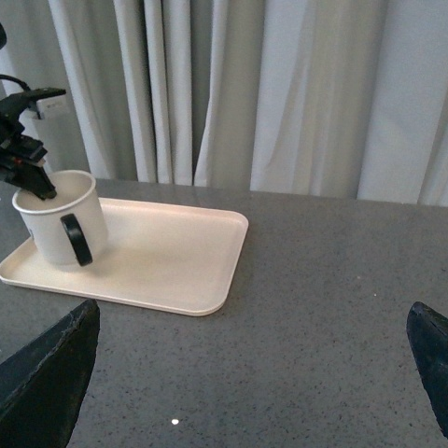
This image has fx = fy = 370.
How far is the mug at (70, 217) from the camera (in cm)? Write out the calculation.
Real size ≈ 8.8 cm
Endpoints: (33, 238), (99, 202)
Apparent size = √((99 − 33)² + (238 − 202)²) = 75 px
Depth = focal length × real size ÷ apparent size = 370 × 8.8 ÷ 75 = 43.4 cm
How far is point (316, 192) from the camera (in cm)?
66.8
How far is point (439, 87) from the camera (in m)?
0.504
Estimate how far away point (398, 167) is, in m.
0.598
